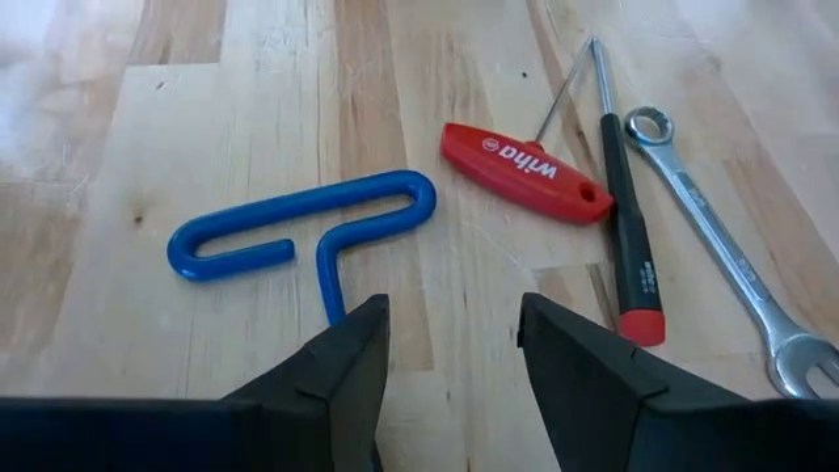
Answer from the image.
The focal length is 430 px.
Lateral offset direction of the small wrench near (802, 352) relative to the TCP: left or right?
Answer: right
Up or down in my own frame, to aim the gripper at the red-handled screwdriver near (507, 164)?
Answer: up
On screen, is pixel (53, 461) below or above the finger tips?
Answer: Below.
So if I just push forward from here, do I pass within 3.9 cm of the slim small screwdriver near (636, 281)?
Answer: No.
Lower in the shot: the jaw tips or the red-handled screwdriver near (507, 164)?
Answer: The jaw tips.
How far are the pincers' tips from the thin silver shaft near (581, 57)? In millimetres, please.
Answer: 182
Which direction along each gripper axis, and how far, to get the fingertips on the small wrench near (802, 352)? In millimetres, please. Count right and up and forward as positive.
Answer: [130, -36, 35]
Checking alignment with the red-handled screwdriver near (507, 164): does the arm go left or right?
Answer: right
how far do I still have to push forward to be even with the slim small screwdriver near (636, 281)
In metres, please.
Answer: 0.043
